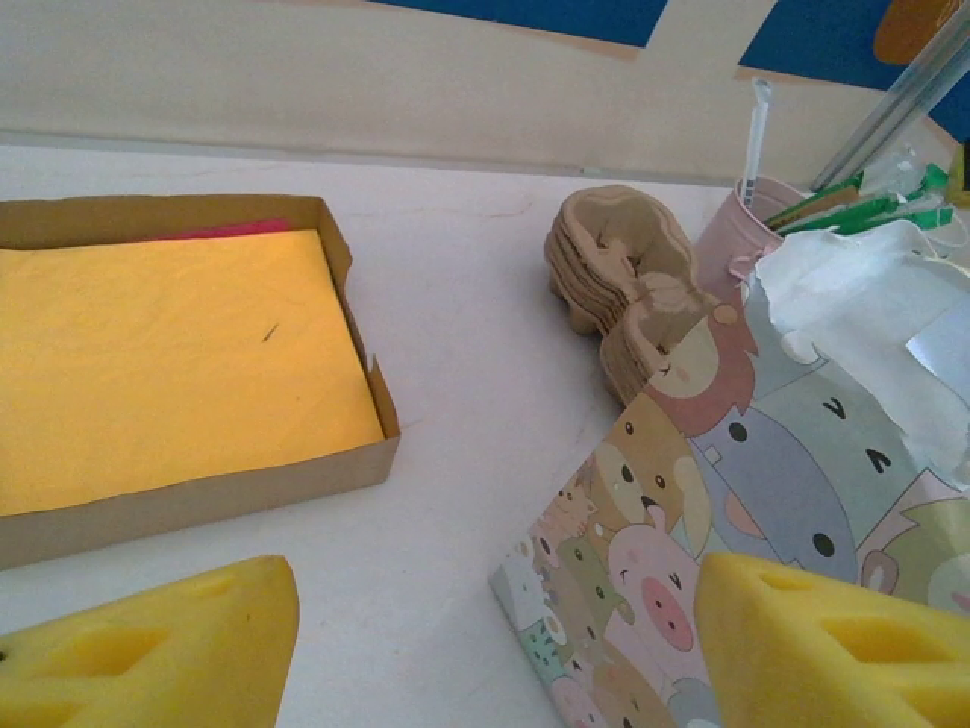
Operator: How far am I from the cardboard box at (82, 220), measured at the fingertips?
Robot: I'd put it at 40.1 cm.
Operator: How far am I from the cartoon-printed paper bag at (752, 448), measured at the fingertips?
Robot: I'd put it at 10.6 cm.
